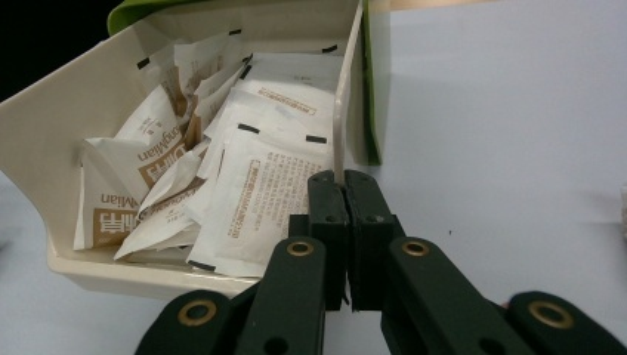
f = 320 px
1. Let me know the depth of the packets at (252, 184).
Its depth is about 0.143 m.
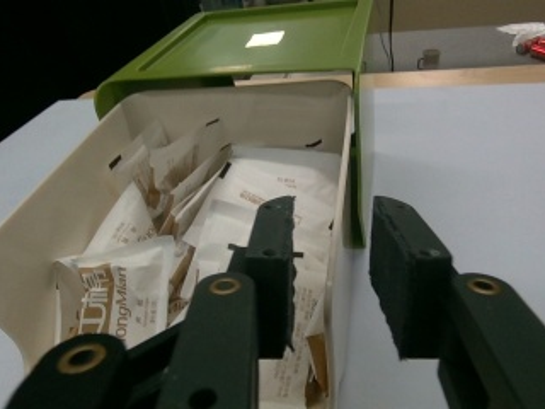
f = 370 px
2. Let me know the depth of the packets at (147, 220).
Its depth is about 0.209 m.
